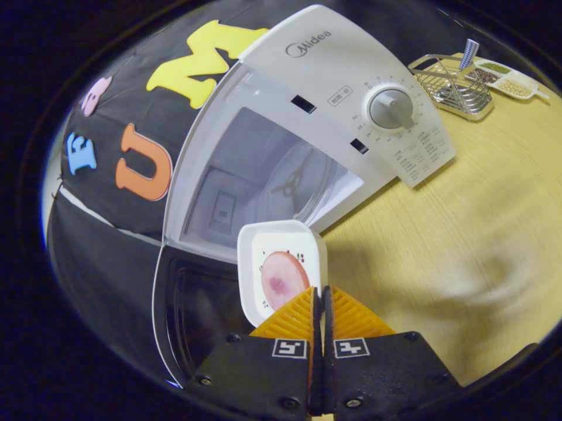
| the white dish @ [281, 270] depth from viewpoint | 19 centimeters |
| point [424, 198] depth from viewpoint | 18 centimeters |
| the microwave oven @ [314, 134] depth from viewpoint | 16 centimeters |
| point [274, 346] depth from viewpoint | 6 centimeters |
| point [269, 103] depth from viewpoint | 13 centimeters |
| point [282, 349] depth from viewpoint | 6 centimeters |
